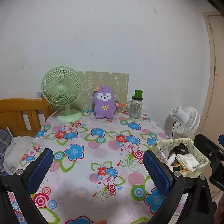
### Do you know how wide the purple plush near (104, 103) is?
About 0.139 meters

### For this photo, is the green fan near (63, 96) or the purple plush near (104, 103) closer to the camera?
The green fan

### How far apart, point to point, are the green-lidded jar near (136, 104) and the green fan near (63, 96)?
About 0.450 meters

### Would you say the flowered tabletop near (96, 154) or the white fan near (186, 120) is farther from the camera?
The white fan

